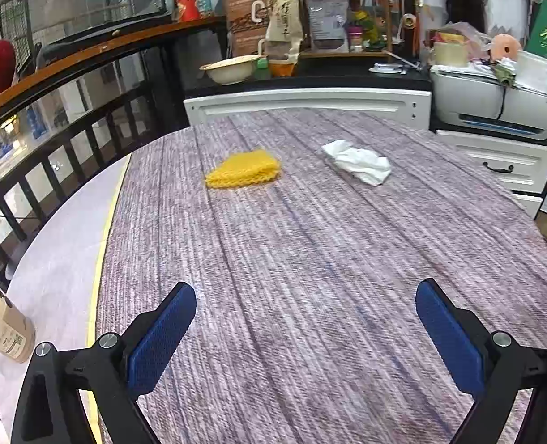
**Relative to point (404,308), how far back does point (376,199) sit? Tell me briefly.**
Around 105 mm, I think.

**How far is point (106,143) from me, looking through this camera? Tell me briefly.**
1174 mm or so.

**Which sits further from the lens, point (458,109) or point (224,87)? Answer in a sentence.**
Point (224,87) is farther.

**Which of point (188,27) and point (292,264) is at the front, depth-wise? Answer in a sentence.**
That would be point (292,264).

